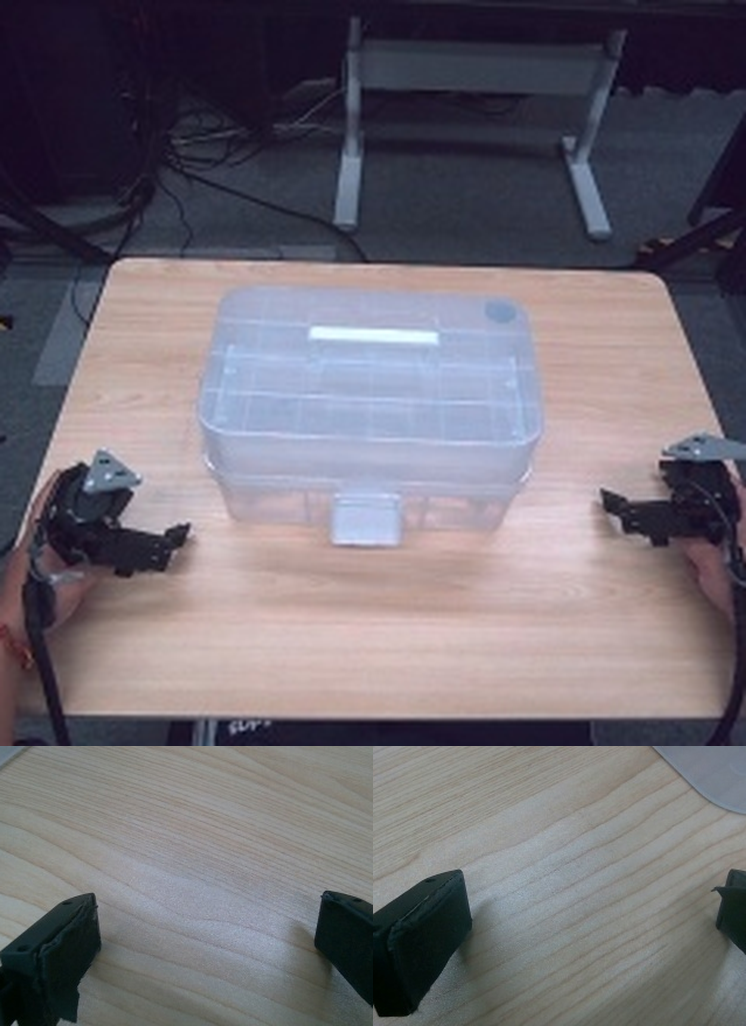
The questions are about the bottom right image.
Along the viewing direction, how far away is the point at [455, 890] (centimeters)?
7.8 centimeters

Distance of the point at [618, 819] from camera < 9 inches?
yes

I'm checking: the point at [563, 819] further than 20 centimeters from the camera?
no

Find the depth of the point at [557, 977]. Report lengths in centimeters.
9.0 centimeters

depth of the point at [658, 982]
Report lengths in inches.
3.4 inches

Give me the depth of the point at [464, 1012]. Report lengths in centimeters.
8.8 centimeters

